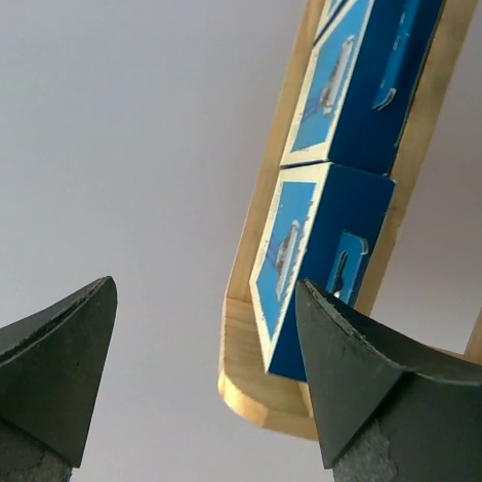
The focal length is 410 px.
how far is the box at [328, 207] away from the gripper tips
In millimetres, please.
79 mm.
